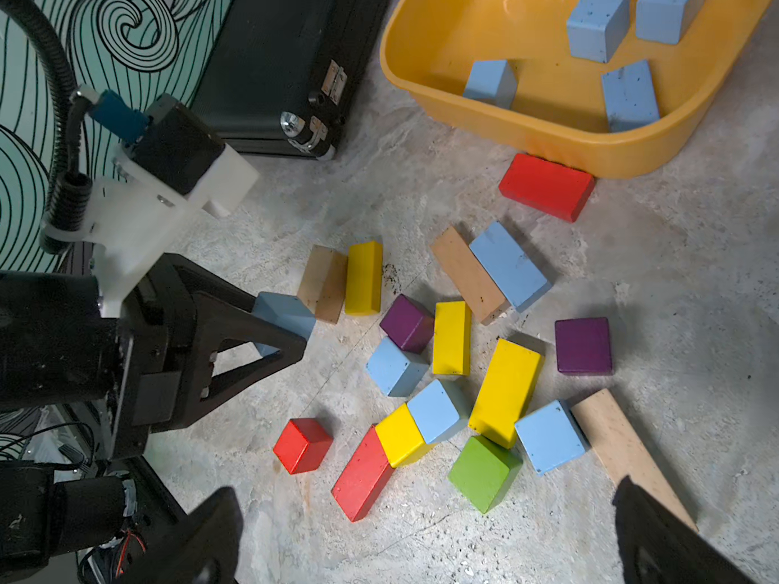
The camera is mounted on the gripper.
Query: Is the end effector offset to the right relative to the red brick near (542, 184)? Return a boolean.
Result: false
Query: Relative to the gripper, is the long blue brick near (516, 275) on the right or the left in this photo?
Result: right
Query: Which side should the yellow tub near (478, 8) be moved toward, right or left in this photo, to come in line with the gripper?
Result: left
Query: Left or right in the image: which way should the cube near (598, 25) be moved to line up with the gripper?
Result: left
